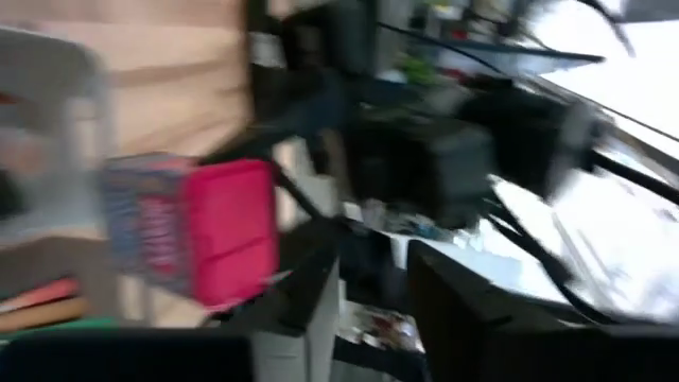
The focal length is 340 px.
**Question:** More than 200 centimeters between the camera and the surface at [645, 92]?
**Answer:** Yes.

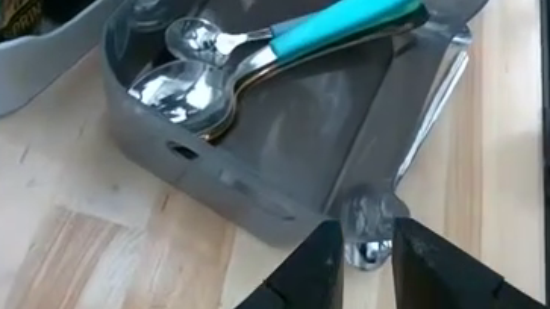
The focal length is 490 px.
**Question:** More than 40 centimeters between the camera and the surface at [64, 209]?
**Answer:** No.

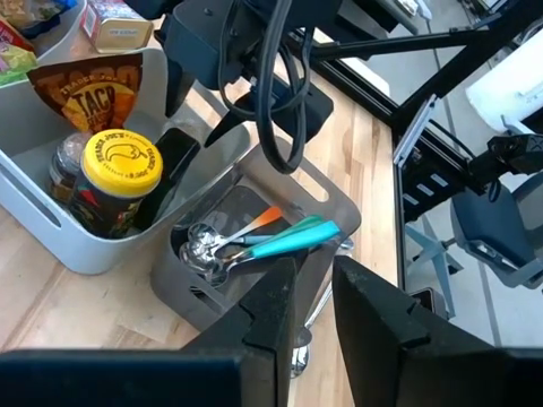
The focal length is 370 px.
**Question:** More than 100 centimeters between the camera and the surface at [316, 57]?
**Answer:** No.

